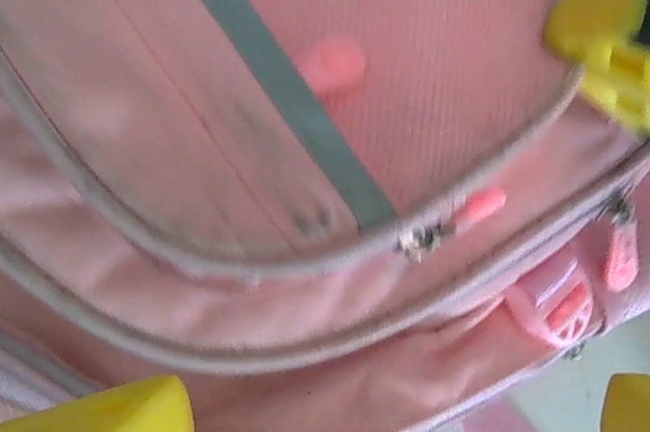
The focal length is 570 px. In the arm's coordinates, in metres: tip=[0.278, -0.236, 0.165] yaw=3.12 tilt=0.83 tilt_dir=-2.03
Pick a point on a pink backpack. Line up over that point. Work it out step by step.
Pink backpack: at (357, 21)
Where the gripper would land: (280, 377)
Offset right in the image ≈ 0.009 m
Offset up in the image ≈ 0.097 m
Image right, in the arm's axes = (cos(yaw), sin(yaw)) = (cos(3.12), sin(3.12)) = (-1.000, 0.022)
Image up, in the arm's axes = (-sin(yaw), cos(yaw)) = (-0.022, -1.000)
Move = offset right × image right + offset up × image up = 0.009 × (-1.000, 0.022) + 0.097 × (-0.022, -1.000) = (-0.011, -0.097) m
New position = tip + move = (0.278, -0.236) + (-0.011, -0.097) = (0.267, -0.333) m
Length of the move = √((-0.011)² + (-0.097)²) = 0.098 m
Lined up before moving (within 0.02 m)? 0.098 ≥ 0.02, so no
